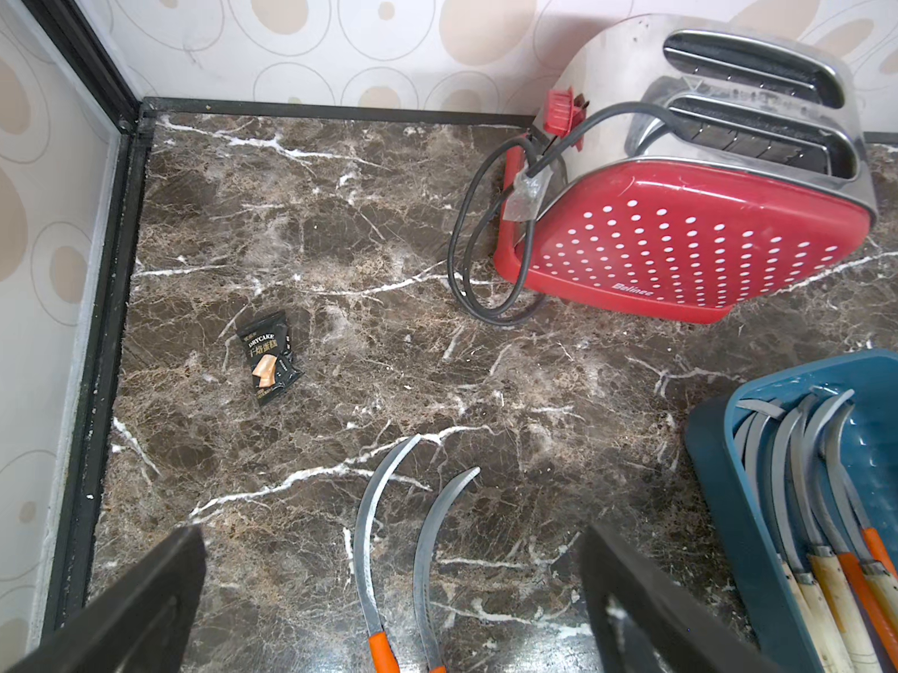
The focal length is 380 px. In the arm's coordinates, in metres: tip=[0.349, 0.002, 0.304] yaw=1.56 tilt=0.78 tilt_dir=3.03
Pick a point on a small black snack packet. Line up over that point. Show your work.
Small black snack packet: at (268, 359)
Where the gripper would land: (365, 482)
Error right in the image: about -0.097 m
Error up in the image: about 0.109 m
Image right, in the arm's axes = (cos(yaw), sin(yaw)) = (cos(1.56), sin(1.56)) = (0.011, 1.000)
Image up, in the arm's axes = (-sin(yaw), cos(yaw)) = (-1.000, 0.011)
Move = error right * image right + error up * image up = -0.097 * (0.011, 1.000) + 0.109 * (-1.000, 0.011) = (-0.110, -0.096) m
Goal = tip + move = (0.349, 0.002) + (-0.110, -0.096) = (0.239, -0.094) m
Length of the move = sqrt((-0.110)^2 + (-0.096)^2) = 0.146 m
Lined up before moving (within 0.02 m)? 0.146 >= 0.02, so no
